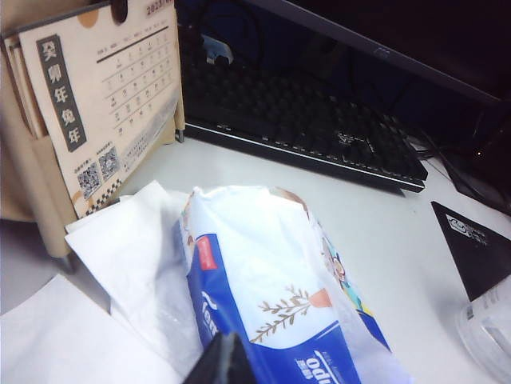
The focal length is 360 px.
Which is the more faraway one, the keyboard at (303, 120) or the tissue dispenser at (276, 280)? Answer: keyboard
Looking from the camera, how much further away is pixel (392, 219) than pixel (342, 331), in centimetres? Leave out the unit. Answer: 25.8
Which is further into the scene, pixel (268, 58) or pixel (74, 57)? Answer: pixel (268, 58)
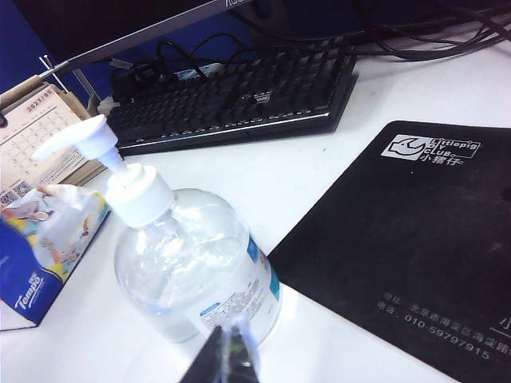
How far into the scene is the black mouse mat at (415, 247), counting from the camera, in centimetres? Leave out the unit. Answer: 24.7
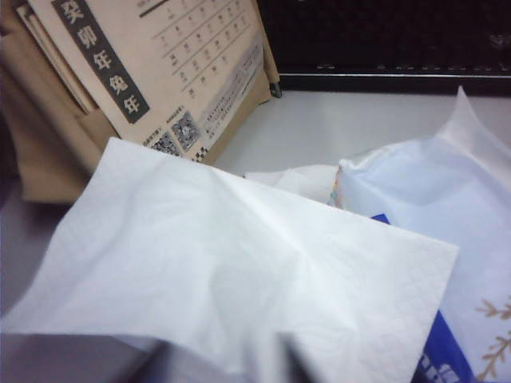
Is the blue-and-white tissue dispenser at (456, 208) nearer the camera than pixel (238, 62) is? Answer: yes
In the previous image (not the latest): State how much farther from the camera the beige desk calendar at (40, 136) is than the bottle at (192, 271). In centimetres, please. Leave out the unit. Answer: 31.6
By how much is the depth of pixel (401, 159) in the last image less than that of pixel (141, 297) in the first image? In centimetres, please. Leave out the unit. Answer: 6.3
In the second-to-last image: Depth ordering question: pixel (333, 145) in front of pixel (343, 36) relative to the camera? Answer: yes
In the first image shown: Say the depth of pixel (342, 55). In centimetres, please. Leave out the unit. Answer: 59.5
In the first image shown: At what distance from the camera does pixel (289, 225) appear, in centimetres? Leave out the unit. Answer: 24.1
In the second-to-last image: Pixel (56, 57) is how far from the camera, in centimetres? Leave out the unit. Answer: 55.2
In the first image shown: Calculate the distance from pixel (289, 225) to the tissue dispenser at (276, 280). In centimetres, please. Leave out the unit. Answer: 4.1
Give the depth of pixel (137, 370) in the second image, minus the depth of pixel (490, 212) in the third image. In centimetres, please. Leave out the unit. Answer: 10.8
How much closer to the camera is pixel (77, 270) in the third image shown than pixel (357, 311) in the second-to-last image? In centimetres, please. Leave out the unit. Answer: 6.5
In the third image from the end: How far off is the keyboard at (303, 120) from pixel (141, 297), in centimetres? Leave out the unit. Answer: 30.1
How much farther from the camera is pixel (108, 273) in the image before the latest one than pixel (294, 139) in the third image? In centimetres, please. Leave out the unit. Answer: 6.3
